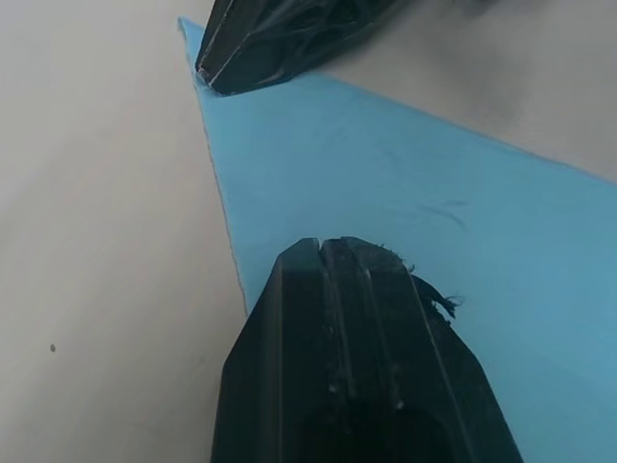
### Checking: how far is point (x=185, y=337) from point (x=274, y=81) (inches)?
approx. 2.3 inches

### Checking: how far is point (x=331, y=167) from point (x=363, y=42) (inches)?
approx. 1.5 inches

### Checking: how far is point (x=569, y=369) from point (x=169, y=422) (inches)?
approx. 2.8 inches

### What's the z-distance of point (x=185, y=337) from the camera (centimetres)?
approx. 9.0 centimetres

